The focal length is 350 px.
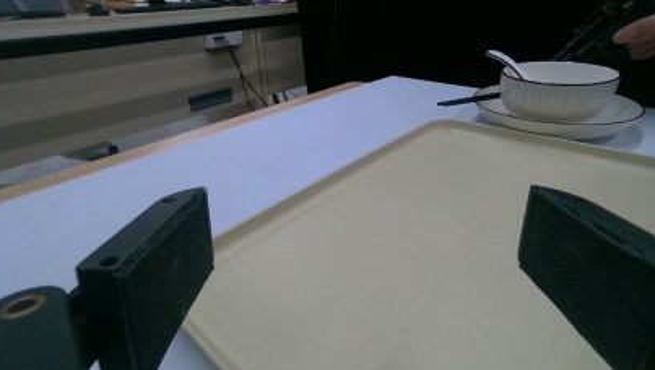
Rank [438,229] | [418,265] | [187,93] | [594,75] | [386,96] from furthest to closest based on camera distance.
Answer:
[187,93] → [386,96] → [594,75] → [438,229] → [418,265]

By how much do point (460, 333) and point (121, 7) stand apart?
1660 mm

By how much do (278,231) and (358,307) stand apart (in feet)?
0.303

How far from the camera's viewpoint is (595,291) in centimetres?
7.2

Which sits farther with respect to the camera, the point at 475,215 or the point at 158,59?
the point at 158,59

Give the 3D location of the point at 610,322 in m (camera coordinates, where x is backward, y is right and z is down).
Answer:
(-0.070, 0.056, 0.027)

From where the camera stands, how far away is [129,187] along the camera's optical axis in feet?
1.112

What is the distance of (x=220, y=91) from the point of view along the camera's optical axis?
1.444 metres

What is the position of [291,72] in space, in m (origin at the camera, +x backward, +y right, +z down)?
(-1.608, -0.164, -0.519)

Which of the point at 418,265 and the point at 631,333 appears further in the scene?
the point at 418,265

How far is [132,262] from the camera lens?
0.063 meters

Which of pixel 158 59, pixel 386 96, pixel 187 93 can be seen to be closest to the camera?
pixel 386 96

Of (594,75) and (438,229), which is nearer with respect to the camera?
(438,229)

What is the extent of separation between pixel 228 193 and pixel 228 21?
0.993 m

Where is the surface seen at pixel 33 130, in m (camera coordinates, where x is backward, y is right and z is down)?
(-1.119, -0.951, -0.176)

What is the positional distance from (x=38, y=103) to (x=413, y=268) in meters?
1.354

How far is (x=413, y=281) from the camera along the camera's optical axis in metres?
0.212

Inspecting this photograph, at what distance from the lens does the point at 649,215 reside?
260 millimetres

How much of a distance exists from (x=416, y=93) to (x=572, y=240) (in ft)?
1.838

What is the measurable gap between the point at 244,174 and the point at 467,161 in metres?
0.224

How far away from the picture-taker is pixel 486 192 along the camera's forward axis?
0.299 meters

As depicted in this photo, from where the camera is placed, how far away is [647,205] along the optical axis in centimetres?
27.1

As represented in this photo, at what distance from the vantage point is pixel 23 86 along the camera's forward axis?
1.072 m
